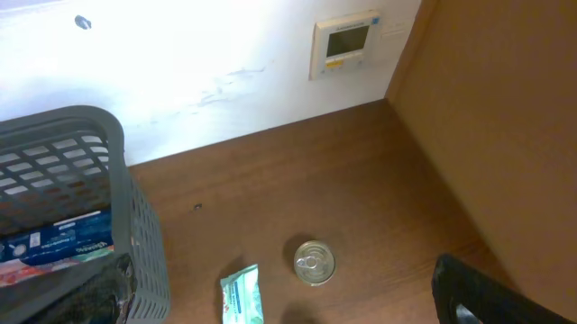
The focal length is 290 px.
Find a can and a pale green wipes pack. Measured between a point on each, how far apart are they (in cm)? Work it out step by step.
Can: at (315, 264), depth ≈ 52.2 cm
Pale green wipes pack: at (241, 293), depth ≈ 48.5 cm
Difference across the image ≈ 13.3 cm
Depth difference = 52.2 − 48.5 = 3.7 cm
Distance = √(difference across the image² + depth difference²) = √(13.3² + 3.7²) = 13.8 cm
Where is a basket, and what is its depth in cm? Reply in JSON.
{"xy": [67, 179], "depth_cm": 45.2}
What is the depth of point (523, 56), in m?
0.421
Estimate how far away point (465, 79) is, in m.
0.525
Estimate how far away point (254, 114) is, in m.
0.654
